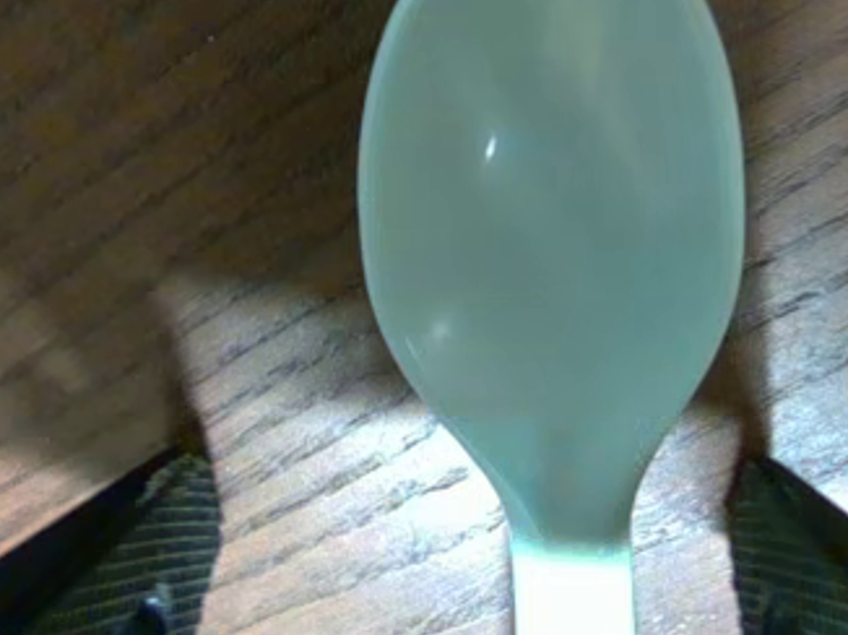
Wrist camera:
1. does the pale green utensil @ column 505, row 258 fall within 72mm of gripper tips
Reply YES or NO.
YES
